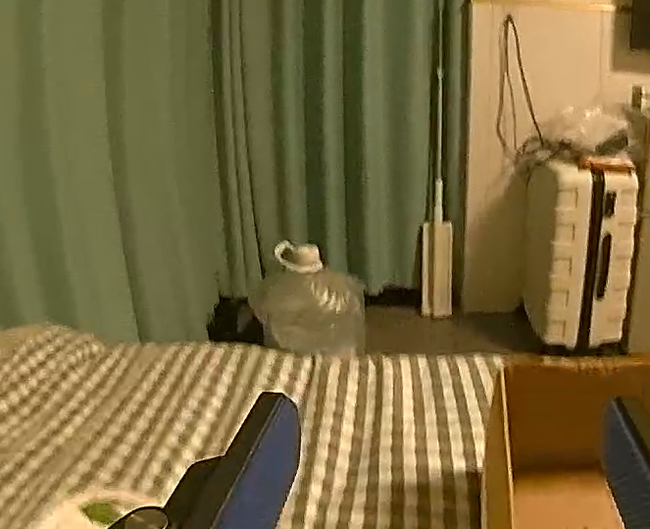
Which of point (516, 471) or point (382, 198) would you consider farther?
point (382, 198)

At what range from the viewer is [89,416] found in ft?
1.61

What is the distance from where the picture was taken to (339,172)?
2195 mm

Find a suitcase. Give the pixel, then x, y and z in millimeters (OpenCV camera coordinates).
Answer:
(583, 252), at (758, -33, 1667)

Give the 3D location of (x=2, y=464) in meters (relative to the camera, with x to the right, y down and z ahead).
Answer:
(-0.263, 0.155, 0.413)

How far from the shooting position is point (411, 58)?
2.01 metres

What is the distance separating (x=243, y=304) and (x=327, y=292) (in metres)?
0.64

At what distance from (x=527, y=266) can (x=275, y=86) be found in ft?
3.59

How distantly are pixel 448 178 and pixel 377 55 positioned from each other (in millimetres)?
507

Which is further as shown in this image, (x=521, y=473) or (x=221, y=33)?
(x=221, y=33)

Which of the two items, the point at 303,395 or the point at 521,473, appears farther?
the point at 303,395

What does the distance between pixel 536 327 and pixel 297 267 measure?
2.710 ft

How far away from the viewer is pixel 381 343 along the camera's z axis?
6.839 ft

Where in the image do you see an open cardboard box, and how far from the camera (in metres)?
(502, 522), 0.288 metres

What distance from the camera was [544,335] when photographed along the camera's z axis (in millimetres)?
1785

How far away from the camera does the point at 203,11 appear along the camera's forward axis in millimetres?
1975

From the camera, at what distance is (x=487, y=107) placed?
78.81 inches

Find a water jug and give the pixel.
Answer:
(309, 306)

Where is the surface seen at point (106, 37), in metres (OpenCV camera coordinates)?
(-0.573, -0.555, 1.388)

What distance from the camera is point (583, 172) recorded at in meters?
1.59
